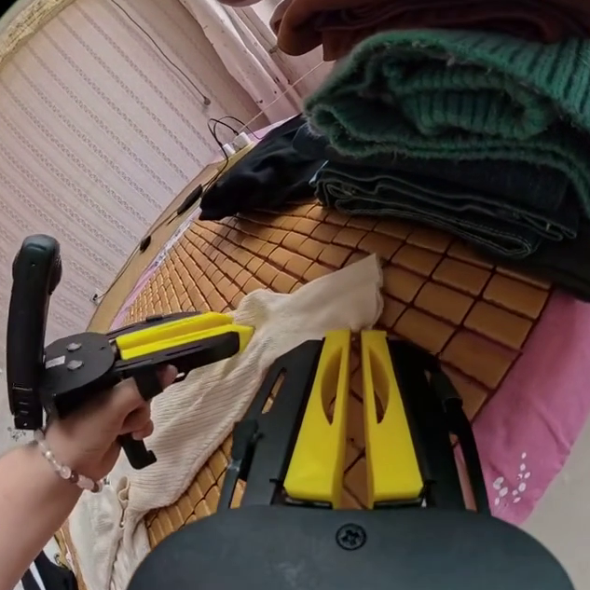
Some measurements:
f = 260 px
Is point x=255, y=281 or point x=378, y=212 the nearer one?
Point x=378, y=212.
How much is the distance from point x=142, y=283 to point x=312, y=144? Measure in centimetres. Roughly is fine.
About 96 centimeters.
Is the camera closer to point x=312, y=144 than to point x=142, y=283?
Yes.
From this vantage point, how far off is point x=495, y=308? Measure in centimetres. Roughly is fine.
About 16 centimeters.
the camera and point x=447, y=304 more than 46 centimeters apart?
No.
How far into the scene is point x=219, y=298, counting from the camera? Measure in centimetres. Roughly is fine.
About 45 centimeters.
